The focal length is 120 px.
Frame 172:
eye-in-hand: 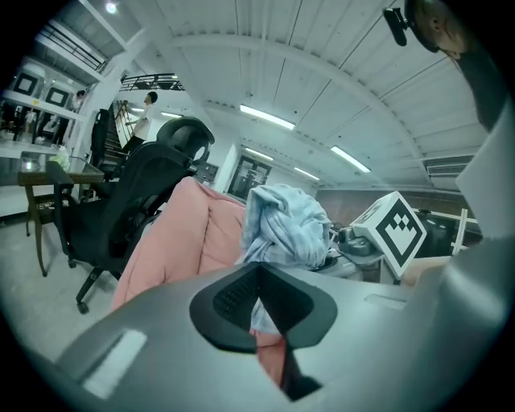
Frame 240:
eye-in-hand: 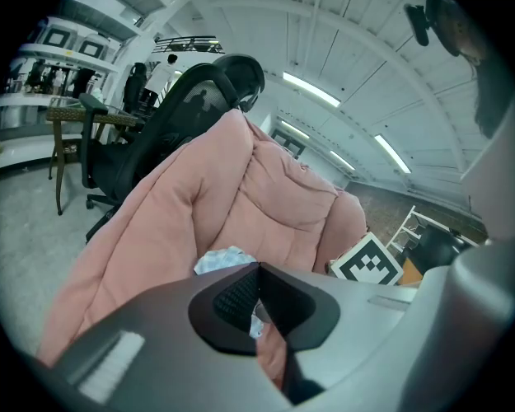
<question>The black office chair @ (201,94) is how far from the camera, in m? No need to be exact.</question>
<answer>0.3 m</answer>
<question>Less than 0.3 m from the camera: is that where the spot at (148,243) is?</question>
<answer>yes</answer>
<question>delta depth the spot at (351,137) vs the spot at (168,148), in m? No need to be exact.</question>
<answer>2.4 m</answer>
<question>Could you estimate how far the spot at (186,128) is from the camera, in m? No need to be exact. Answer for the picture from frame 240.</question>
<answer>0.5 m</answer>
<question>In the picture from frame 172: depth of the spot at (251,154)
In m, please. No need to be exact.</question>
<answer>4.9 m</answer>
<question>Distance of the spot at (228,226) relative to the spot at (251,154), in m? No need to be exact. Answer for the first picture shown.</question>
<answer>5.0 m</answer>
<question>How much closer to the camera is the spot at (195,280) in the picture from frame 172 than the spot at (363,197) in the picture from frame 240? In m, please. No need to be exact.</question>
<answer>3.9 m</answer>
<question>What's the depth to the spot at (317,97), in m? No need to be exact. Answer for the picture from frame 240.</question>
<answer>2.3 m</answer>
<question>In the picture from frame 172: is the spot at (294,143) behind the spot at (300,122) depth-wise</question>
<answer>yes</answer>
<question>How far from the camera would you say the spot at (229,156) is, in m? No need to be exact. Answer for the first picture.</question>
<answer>4.3 m</answer>
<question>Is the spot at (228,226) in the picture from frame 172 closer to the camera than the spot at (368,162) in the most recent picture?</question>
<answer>yes</answer>
